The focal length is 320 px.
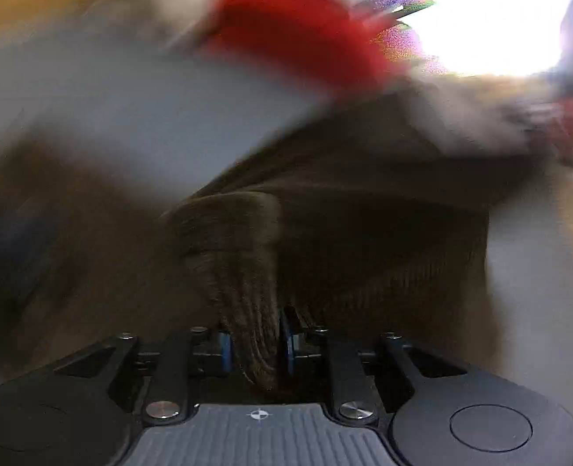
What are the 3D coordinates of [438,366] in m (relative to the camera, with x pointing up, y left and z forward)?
(-0.035, -0.041, 0.076)

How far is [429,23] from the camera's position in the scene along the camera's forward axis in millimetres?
1441

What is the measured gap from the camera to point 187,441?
0.156 ft

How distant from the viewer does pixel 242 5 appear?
2.503 feet

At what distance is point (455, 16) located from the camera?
5.202 feet

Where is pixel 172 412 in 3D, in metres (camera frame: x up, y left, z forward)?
(-0.035, 0.022, 0.055)

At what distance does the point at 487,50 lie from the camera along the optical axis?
1.366 metres

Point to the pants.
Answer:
(237, 242)

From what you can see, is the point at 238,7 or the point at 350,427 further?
the point at 238,7

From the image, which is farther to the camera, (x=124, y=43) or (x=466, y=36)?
(x=466, y=36)

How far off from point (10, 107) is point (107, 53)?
1.230 feet

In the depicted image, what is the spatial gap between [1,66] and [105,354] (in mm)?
832

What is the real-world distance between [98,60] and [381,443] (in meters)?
0.868

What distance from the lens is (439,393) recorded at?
6.1cm

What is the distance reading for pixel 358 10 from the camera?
34.66 inches

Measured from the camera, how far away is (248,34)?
0.815 m

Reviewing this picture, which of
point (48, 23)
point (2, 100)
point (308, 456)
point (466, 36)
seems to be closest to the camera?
point (308, 456)

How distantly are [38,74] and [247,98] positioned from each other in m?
0.490
